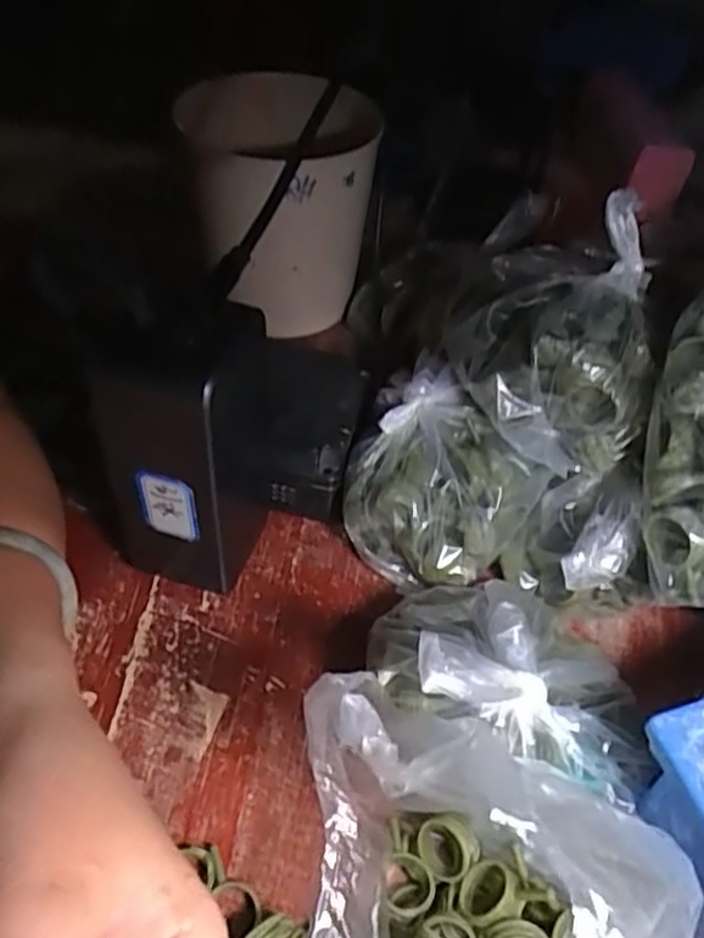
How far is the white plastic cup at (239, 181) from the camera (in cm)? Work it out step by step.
Opposite edges: (277, 71), (277, 338)
Physical size ≈ 15.7 cm
Size in the image = 338 - 71 = 267 px
Focal length ≈ 740 px
Distance = focal length · physical size / size in the image = 740 · 15.7 / 267 = 43.5 cm
